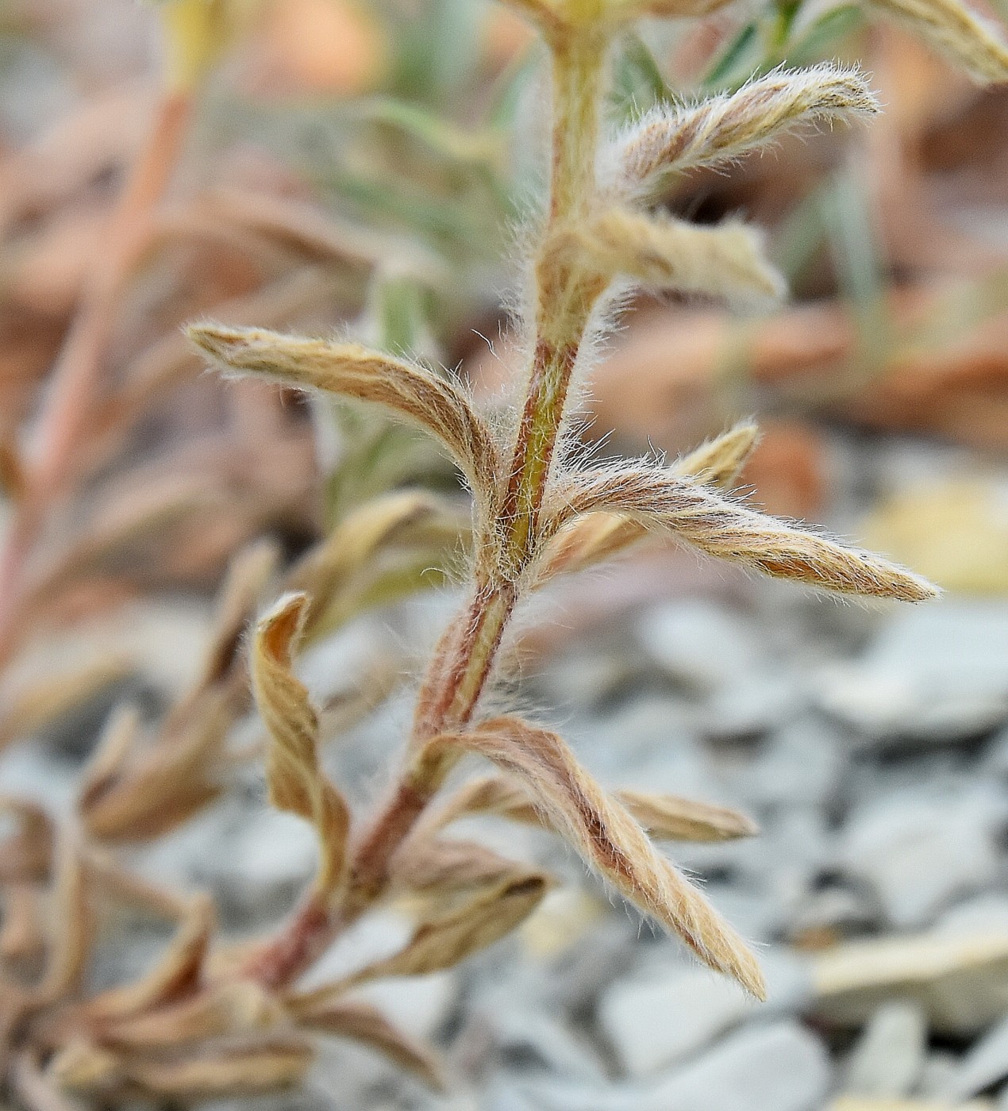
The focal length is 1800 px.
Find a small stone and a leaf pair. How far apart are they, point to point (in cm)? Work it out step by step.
Small stone: pixel (669, 1016), depth ~ 8.8 cm
Leaf pair: pixel (732, 531), depth ~ 6.3 cm
Difference across the image ~ 2.3 cm
Depth difference = 8.8 - 6.3 = 2.5 cm
Total distance = sqrt(difference across the image**2 + depth difference**2) = sqrt(2.3**2 + 2.5**2) = 3.4 cm
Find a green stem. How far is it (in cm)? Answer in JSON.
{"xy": [517, 520], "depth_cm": 6.5}
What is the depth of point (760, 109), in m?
0.060
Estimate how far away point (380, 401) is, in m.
0.063
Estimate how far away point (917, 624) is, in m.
0.119
